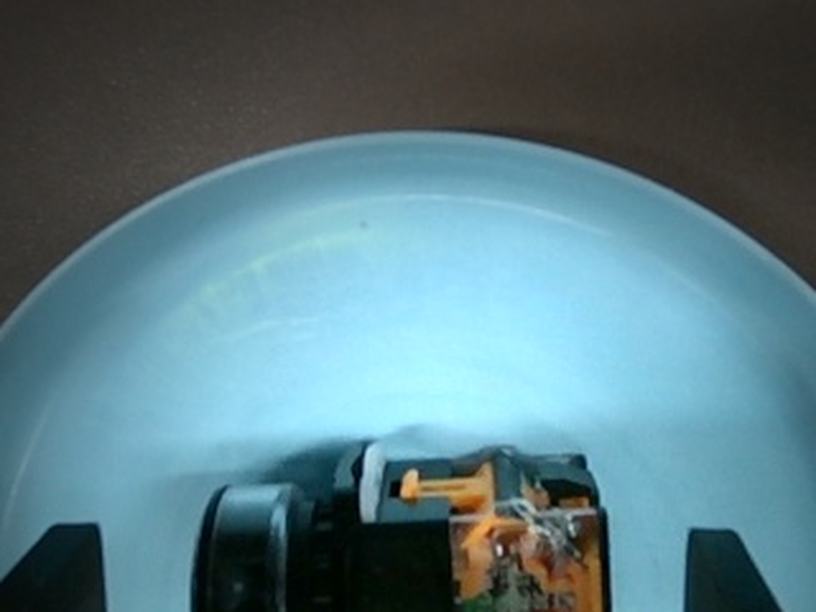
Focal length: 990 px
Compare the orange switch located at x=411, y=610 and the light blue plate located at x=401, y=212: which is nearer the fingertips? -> orange switch
